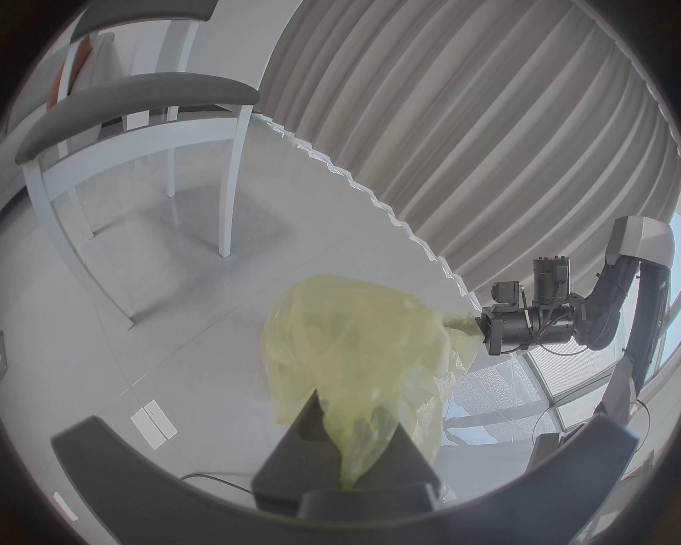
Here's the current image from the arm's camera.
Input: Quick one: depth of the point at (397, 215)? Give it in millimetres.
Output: Roughly 1241 mm.
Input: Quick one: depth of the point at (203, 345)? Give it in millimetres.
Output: Roughly 360 mm.
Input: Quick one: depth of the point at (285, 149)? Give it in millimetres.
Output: Roughly 1169 mm.
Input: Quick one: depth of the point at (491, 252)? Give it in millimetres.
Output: Roughly 982 mm.
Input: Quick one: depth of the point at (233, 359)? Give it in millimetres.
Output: Roughly 378 mm.
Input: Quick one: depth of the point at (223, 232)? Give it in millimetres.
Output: Roughly 442 mm.
